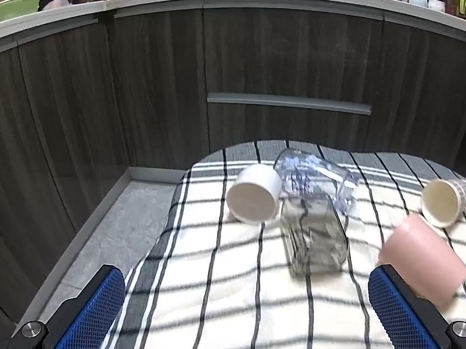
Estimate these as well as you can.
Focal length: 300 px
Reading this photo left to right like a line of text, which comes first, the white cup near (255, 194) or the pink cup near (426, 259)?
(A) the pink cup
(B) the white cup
(B) the white cup
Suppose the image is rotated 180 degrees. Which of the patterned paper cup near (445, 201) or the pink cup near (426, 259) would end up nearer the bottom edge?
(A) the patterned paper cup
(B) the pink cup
(A) the patterned paper cup
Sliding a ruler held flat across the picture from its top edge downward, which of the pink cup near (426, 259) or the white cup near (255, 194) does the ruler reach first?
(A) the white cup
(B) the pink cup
(A) the white cup
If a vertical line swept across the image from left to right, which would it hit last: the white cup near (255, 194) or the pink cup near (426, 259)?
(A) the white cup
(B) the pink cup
(B) the pink cup
